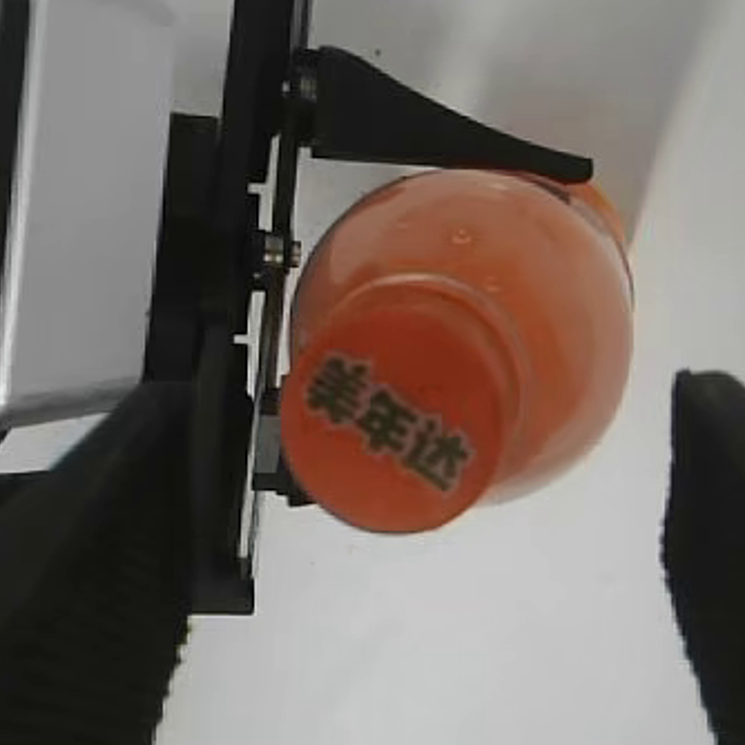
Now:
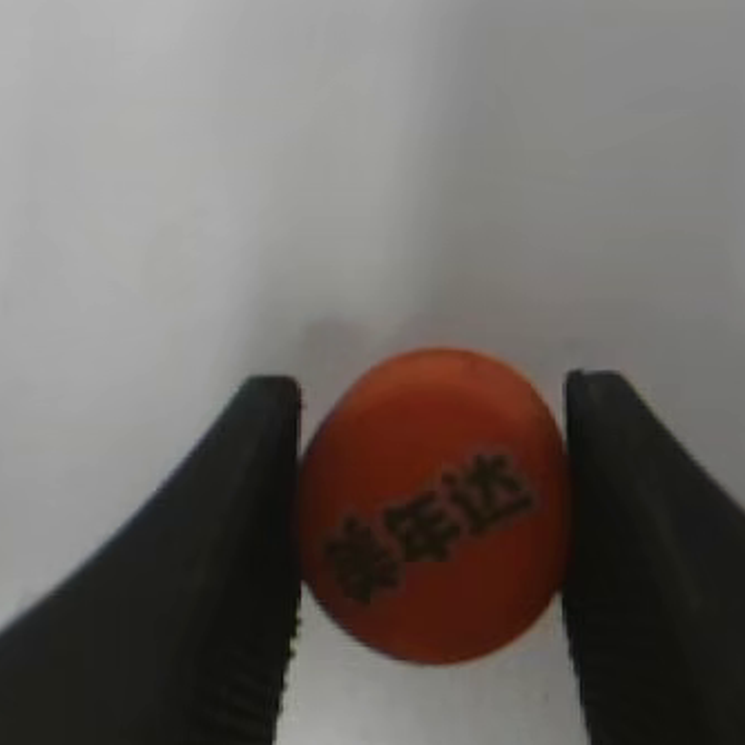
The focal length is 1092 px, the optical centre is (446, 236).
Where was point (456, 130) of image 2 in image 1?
out of view
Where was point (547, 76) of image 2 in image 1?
out of view
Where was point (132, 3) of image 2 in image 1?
out of view
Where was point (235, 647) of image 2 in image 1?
on the gripper
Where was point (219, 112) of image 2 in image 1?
out of view
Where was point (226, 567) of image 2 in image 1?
on the gripper
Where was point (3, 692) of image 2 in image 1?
on the gripper
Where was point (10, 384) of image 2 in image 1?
out of view
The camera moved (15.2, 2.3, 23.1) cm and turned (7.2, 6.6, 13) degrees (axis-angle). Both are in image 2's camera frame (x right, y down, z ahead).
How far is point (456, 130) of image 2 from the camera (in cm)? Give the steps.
Same point in image 1: out of view, so can't triangulate
Estimated depth ≈ 14.7 cm
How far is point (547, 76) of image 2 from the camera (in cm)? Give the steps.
Same point in image 1: out of view, so can't triangulate
Estimated depth ≈ 14.7 cm
